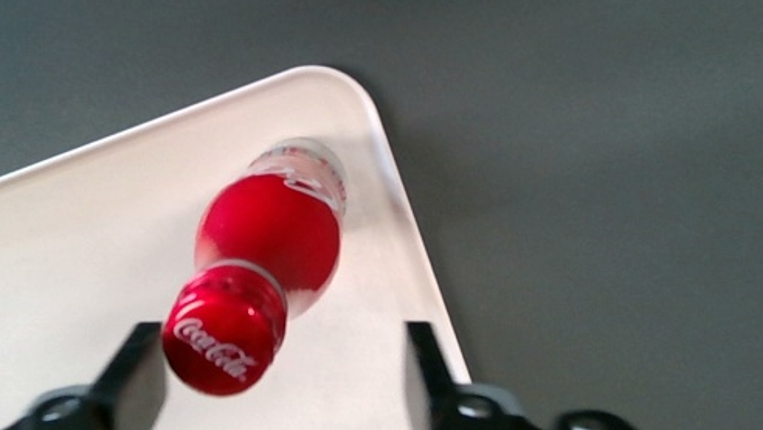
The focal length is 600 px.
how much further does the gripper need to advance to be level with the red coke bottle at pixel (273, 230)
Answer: About 0.029 m
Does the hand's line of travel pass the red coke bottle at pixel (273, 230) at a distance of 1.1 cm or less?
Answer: Nope
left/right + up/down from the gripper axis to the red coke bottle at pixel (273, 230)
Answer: Left by 0.003 m / up by 0.023 m
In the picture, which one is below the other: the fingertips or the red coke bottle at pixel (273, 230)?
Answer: The fingertips
